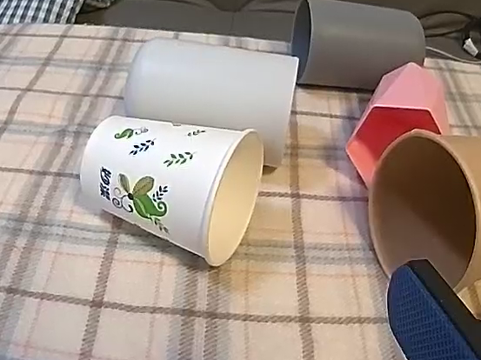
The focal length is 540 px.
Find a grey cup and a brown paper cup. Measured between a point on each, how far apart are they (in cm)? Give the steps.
Grey cup: pixel (357, 42), depth ≈ 38.9 cm
Brown paper cup: pixel (475, 202), depth ≈ 20.7 cm
Offset across the image ≈ 9.3 cm
Depth offset = 38.9 − 20.7 = 18.2 cm
Distance = √(offset across the image² + depth offset²) = √(9.3² + 18.2²) = 20.4 cm
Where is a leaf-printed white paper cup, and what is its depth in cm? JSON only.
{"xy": [171, 185], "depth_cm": 24.9}
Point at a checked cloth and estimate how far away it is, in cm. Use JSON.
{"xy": [6, 2], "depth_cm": 85.9}
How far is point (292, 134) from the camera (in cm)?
37.4
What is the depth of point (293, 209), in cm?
31.2
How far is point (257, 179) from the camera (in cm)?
29.6
